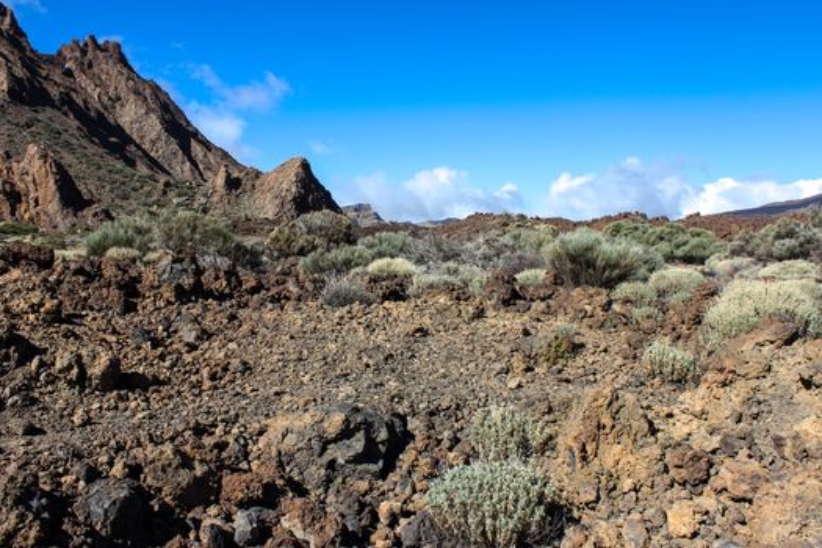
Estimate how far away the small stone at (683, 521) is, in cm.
432.2
